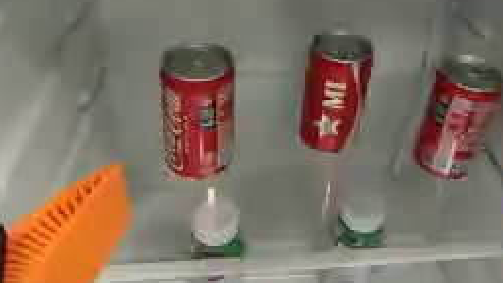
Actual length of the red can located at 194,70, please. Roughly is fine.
around 11 centimetres

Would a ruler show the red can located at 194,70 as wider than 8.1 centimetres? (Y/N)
N

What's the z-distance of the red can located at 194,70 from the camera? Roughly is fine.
around 37 centimetres

